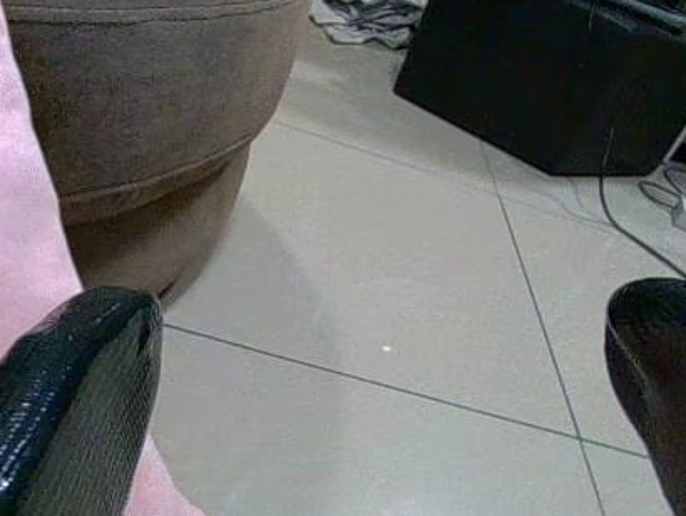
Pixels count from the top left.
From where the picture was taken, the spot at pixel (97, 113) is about 42.5cm away.
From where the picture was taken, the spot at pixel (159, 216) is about 57.3cm away.
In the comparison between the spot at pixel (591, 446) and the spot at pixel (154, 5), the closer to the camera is the spot at pixel (154, 5).
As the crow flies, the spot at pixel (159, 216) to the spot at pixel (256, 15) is 18.3cm.
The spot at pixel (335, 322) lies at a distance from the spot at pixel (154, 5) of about 47.0cm.
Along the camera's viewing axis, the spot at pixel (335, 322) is 81.4cm out.
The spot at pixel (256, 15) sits 52.3cm from the camera.
